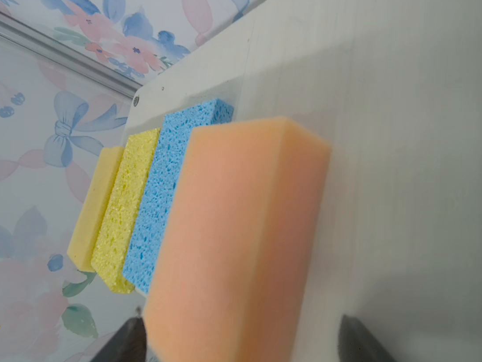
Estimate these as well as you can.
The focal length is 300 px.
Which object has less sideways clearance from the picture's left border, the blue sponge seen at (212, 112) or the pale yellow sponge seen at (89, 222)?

The pale yellow sponge

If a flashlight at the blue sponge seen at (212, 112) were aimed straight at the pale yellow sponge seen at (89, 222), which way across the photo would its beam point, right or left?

Left

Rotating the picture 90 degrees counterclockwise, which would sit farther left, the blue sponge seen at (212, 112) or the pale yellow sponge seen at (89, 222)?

The blue sponge

